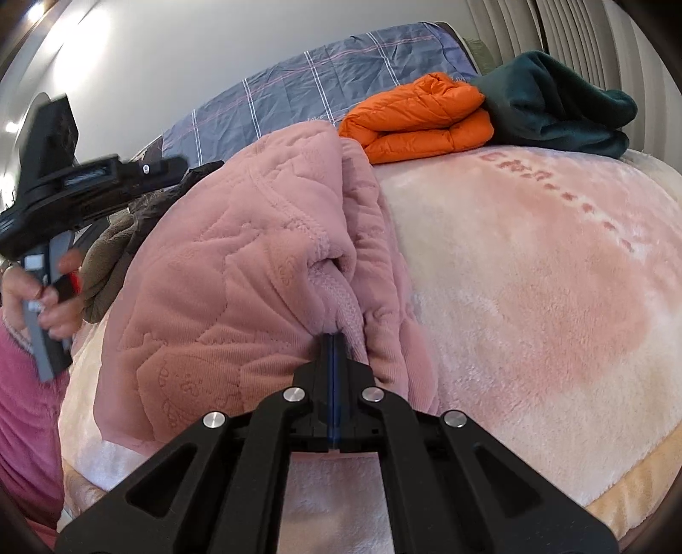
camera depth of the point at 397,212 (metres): 0.229
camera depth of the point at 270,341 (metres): 0.101
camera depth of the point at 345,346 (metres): 0.101
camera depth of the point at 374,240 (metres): 0.143
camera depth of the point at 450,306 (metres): 0.147
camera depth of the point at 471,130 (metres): 0.257
